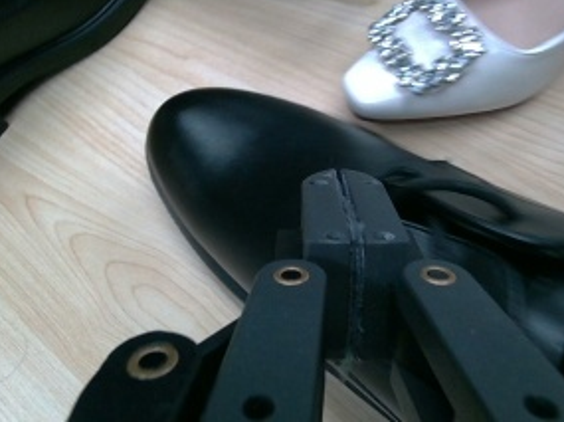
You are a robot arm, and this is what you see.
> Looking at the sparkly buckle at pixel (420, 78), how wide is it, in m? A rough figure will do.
Roughly 0.04 m.
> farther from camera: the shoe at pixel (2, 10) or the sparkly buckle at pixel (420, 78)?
The shoe.
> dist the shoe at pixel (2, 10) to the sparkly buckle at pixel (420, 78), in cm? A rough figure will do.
My estimate is 24 cm.
